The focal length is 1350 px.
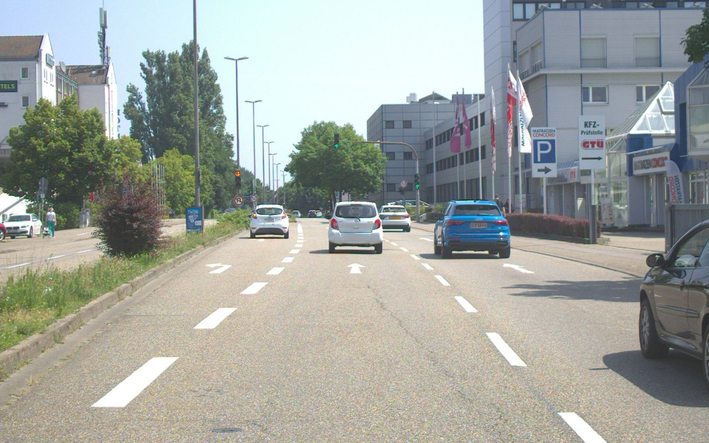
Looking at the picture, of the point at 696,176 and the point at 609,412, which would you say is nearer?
the point at 609,412

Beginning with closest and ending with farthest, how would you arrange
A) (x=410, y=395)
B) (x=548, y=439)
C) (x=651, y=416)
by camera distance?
(x=548, y=439), (x=651, y=416), (x=410, y=395)

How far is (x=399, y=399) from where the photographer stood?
1077 cm

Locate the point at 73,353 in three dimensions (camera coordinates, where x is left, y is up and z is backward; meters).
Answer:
(2.91, -1.36, -14.02)

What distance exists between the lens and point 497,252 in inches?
1397

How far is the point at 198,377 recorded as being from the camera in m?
12.2

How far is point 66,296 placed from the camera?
16369mm

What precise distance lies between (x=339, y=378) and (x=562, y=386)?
204cm

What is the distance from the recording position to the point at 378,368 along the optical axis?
12.9 meters

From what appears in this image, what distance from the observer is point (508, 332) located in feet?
54.0

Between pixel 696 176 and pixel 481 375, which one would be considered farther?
pixel 696 176

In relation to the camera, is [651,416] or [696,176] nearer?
[651,416]

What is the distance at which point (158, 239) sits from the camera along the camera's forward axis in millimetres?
28419

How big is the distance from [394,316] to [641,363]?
593 centimetres

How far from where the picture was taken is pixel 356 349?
14.6 m

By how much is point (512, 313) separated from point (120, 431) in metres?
10.8

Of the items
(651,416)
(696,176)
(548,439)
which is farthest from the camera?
(696,176)

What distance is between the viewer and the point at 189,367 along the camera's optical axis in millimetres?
12894

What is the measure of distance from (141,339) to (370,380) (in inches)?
175

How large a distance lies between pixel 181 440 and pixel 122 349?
5778 mm

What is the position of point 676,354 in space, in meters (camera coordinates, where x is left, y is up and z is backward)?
(-2.87, -1.18, -12.04)

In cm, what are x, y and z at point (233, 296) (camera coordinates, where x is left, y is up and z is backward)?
(204, -125, -2270)

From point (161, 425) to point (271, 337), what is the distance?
6.30 metres
